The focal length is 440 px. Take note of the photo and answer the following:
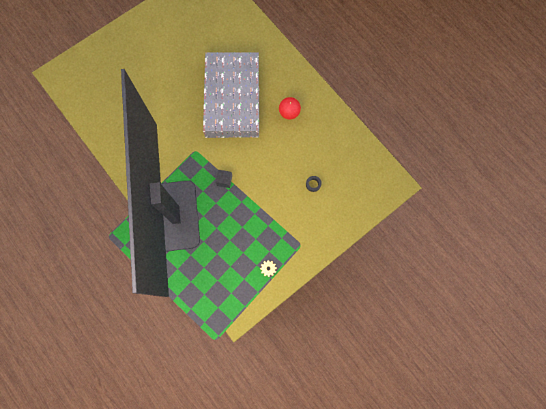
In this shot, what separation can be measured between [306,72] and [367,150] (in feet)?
1.136

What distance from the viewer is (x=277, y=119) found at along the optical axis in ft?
4.819

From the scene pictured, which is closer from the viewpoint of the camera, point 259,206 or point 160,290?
point 160,290

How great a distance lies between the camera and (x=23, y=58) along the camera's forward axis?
236.7cm

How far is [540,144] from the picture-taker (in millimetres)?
2313

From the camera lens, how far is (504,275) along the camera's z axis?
7.049 feet

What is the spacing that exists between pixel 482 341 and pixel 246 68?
1663 millimetres

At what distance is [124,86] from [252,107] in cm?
50.2

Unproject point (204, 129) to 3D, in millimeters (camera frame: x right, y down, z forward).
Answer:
(-218, -240, 1395)

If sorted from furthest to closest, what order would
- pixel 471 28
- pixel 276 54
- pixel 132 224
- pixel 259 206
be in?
pixel 471 28, pixel 276 54, pixel 259 206, pixel 132 224

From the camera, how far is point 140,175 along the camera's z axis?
40.79 inches

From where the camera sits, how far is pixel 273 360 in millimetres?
2035

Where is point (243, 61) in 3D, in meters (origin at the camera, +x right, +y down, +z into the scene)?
(-0.096, -0.474, 1.453)

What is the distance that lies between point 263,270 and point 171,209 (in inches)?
13.15

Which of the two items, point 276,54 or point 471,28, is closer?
point 276,54

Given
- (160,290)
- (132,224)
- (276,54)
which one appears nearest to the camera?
(132,224)

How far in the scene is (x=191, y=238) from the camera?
4.462 feet

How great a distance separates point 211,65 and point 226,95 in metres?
0.119

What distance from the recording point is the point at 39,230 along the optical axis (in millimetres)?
2153

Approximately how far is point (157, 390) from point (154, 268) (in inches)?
46.45

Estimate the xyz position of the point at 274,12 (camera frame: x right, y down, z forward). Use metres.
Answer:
(0.006, -1.081, 2.466)

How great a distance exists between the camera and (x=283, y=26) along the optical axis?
8.023ft
